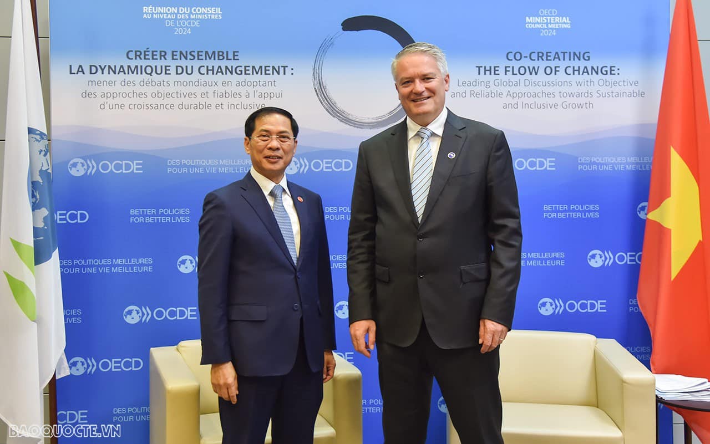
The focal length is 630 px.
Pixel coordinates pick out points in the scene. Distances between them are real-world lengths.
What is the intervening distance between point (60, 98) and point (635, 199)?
10.9 feet

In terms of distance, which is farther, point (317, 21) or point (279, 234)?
point (317, 21)

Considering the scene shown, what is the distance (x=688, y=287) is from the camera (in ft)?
11.1

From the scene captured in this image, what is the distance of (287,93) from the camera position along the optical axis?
3574mm

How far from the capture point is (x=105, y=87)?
347 centimetres

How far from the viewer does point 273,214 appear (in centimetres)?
233

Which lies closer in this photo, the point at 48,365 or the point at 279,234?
the point at 279,234

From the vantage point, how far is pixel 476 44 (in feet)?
11.9

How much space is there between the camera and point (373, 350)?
11.9 ft

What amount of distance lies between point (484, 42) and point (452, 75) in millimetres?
264

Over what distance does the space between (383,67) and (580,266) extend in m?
1.64

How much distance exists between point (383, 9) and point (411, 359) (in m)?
2.14

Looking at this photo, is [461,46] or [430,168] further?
[461,46]

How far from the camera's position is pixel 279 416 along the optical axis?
2373mm

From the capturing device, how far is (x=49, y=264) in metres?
3.14

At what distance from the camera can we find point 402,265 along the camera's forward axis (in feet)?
7.43

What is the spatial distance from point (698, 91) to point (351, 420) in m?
2.54

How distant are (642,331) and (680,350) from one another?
0.32 metres

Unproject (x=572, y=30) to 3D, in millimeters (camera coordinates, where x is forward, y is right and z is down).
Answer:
(3641, 1262, -1112)

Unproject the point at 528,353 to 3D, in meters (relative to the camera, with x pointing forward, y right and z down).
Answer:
(3.38, 0.94, 0.71)

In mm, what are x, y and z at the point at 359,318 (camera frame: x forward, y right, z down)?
(2318, 17, 357)
